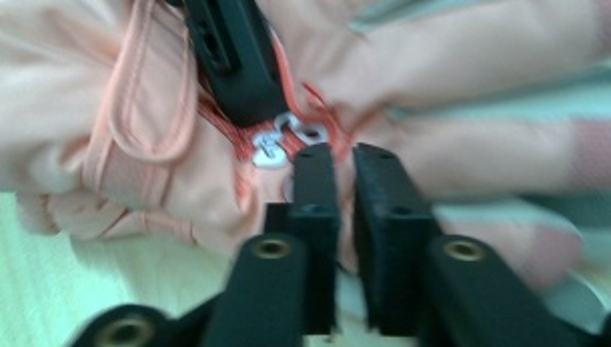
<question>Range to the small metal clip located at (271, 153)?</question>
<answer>Estimated at 0.126 metres.</answer>
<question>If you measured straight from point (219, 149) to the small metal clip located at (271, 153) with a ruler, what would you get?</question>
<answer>It comes to 0.018 metres.</answer>
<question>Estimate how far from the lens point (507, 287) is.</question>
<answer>It's about 0.062 metres away.</answer>
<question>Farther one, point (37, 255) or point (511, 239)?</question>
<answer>Point (37, 255) is deeper.</answer>
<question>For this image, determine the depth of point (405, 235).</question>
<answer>Depth: 0.076 metres.</answer>
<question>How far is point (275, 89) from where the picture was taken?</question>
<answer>That's 0.109 metres.</answer>
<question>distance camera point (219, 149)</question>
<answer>That's 0.132 metres.</answer>
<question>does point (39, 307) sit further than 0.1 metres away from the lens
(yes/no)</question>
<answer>Yes.</answer>
